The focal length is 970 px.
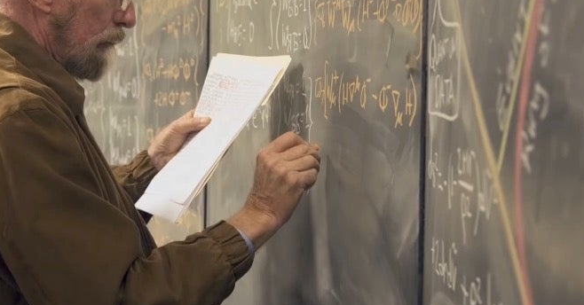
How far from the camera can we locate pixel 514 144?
126cm

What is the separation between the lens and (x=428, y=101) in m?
1.57

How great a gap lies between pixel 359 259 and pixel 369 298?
0.26ft

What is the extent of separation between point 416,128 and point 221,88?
0.52 metres

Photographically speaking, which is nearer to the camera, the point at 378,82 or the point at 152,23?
the point at 378,82

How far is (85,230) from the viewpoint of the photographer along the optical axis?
1381 millimetres

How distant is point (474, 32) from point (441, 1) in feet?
0.48

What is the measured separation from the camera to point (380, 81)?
1.70m

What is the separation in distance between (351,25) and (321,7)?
13cm

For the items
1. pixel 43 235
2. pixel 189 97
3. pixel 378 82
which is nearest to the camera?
pixel 43 235

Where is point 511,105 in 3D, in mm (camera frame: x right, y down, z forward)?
(285, -61, 1270)

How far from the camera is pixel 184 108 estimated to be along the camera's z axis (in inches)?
101

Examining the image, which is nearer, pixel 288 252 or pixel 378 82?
pixel 378 82

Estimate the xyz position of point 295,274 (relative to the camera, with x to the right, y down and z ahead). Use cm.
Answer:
(1, 26, 206)

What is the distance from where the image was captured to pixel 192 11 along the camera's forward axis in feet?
8.34

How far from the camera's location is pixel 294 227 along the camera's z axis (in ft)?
6.77

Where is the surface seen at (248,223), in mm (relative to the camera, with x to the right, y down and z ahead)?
(-73, 119, 1610)

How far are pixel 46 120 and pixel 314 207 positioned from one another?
71cm

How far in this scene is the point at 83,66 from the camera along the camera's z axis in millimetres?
1716

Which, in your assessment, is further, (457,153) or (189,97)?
(189,97)

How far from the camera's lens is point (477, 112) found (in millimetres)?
1382

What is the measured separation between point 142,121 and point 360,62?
1.18 m

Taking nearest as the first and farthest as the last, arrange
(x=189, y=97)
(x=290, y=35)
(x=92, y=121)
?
1. (x=290, y=35)
2. (x=189, y=97)
3. (x=92, y=121)
